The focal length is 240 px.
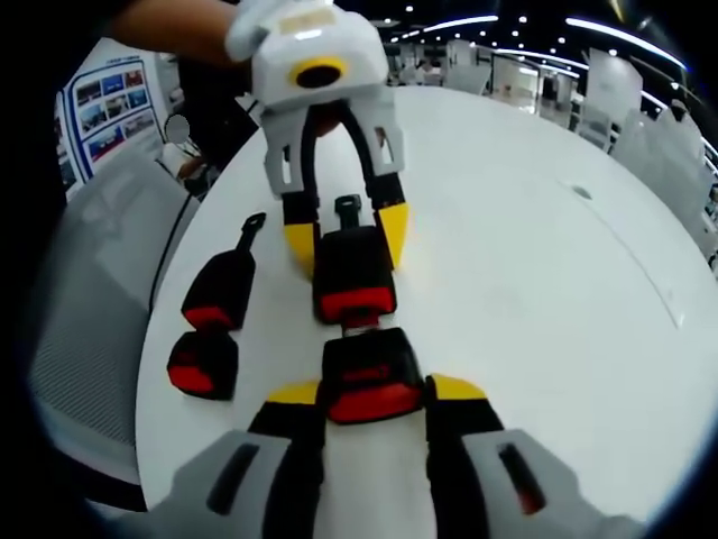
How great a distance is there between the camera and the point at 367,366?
0.107 metres

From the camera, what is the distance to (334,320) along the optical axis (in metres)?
0.151

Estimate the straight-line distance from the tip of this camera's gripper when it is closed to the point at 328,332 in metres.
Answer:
0.047

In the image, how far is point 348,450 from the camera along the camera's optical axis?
0.340ft

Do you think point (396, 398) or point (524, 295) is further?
point (524, 295)

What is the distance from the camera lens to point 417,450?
10.0 cm

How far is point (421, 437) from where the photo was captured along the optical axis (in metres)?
0.104

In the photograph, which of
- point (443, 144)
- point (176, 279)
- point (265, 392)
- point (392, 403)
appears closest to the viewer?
point (392, 403)

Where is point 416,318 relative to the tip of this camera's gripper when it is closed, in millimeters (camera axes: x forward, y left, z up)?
(28, -29, 34)

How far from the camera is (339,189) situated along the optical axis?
276 mm

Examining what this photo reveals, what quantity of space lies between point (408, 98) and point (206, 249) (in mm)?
960

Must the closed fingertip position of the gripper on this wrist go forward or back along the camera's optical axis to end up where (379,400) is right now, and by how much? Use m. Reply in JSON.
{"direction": "back", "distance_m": 0.028}

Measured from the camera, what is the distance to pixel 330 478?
92 millimetres

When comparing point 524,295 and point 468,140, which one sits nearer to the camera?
point 524,295

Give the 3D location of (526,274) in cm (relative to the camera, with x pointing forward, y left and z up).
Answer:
(16.3, -13.1, 0.1)

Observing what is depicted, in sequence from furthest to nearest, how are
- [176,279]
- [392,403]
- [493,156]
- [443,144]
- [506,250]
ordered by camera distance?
[443,144]
[493,156]
[176,279]
[506,250]
[392,403]

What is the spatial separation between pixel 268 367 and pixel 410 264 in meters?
0.129

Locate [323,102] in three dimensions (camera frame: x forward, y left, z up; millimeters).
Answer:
(125, 29, 114)

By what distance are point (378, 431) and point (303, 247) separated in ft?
0.415

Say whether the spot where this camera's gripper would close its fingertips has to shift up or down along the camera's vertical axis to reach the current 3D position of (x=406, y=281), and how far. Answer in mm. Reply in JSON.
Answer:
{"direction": "up", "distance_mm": 58}

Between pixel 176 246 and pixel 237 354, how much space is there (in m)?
0.254

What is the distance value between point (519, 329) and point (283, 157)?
19.8cm

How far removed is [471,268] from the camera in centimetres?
17.4

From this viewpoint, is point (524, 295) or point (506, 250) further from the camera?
point (506, 250)

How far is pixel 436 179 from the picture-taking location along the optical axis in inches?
10.61

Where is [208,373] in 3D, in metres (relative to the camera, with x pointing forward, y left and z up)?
(0.110, 0.096, -0.059)

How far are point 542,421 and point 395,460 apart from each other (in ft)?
0.300
